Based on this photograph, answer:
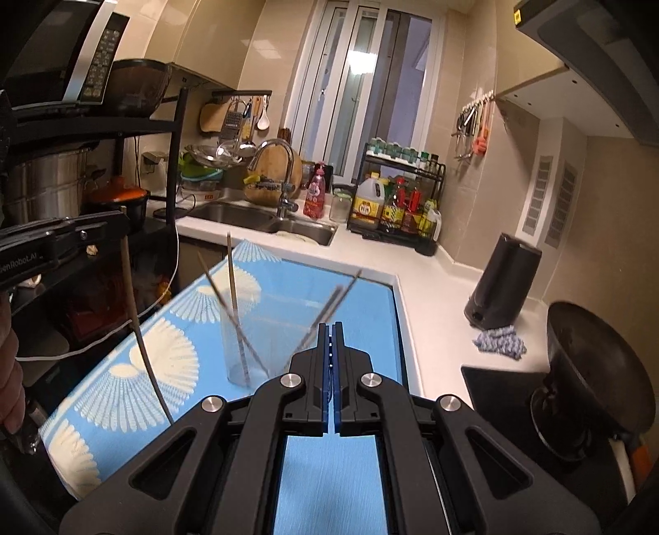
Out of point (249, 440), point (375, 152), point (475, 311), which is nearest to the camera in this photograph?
point (249, 440)

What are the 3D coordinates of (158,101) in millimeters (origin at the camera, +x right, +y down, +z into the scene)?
(-530, -525, 517)

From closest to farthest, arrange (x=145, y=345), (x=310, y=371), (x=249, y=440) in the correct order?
(x=249, y=440), (x=310, y=371), (x=145, y=345)

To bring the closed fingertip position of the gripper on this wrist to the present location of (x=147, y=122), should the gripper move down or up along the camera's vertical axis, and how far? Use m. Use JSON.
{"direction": "up", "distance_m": 0.469}

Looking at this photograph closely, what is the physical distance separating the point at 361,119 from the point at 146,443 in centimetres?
151.0

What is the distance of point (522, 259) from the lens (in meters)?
0.465

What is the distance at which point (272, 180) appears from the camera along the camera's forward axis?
1.130 metres

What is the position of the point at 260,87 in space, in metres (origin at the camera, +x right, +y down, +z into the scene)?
(-0.378, -1.011, 1.093)

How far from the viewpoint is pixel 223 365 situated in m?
0.393

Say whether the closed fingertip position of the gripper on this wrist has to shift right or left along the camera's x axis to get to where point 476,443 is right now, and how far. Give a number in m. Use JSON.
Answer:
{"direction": "right", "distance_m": 0.042}

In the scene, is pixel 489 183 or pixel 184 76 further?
pixel 184 76

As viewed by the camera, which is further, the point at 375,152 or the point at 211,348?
the point at 375,152

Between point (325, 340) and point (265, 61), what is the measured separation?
5.103 ft

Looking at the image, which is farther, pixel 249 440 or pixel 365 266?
pixel 365 266

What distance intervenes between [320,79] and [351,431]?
1.590 m

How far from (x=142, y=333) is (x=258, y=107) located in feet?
4.147

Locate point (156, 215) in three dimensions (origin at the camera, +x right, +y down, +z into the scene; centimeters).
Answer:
(-70.4, -22.1, 83.8)

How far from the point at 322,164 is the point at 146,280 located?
3.214 feet

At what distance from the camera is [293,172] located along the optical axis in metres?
1.177

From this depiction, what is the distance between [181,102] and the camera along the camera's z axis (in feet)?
1.981

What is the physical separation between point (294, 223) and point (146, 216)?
69.1cm

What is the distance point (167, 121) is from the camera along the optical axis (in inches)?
22.93

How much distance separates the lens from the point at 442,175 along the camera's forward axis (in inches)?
41.90

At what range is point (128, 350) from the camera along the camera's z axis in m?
0.328

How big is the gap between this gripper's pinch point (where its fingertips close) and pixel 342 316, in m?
0.479

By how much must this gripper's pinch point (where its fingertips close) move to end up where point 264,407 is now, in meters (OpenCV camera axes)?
(-0.020, 0.004, -0.064)

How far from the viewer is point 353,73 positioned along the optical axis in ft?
3.635
